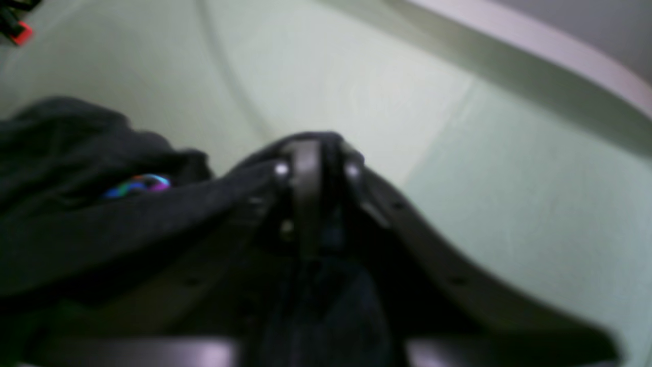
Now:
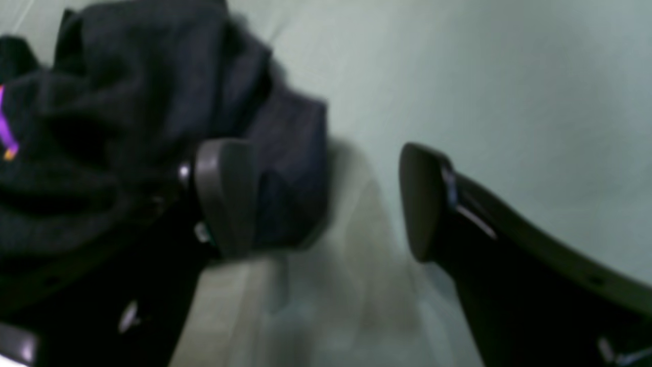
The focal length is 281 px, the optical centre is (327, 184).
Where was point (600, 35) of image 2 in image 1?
[583, 290]
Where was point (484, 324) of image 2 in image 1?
on the gripper
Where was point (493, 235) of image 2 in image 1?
on the gripper
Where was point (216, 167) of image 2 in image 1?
moved
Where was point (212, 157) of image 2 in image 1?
moved
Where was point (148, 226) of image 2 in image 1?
on the gripper
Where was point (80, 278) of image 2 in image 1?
on the gripper
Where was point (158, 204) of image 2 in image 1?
on the gripper
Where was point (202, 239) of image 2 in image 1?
on the gripper
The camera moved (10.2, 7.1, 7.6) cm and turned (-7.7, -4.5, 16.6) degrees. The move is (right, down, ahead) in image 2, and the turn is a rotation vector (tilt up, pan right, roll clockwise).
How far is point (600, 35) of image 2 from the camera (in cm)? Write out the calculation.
Match in image 1: (583, 290)
Lens distortion: small
With the camera's turn undone = (583, 290) rotated by (7.7, 4.5, -16.6) degrees = (635, 172)
Parallax in y = 172 - 35 = 137 px
Pixels from centre = 172 - 184 = -12 px
Depth = (focal length × move down - pixels from centre × move ahead) / parallax = (281 × 7.1 - (-12) × 7.6) / 137 = (1995.1 - (-91.2)) / 137 = 2086.3 / 137 = 15.2 cm
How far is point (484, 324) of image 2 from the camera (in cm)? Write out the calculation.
Match in image 1: it moves with the camera, so can't triangulate
Estimated depth ≈ 7.0 cm
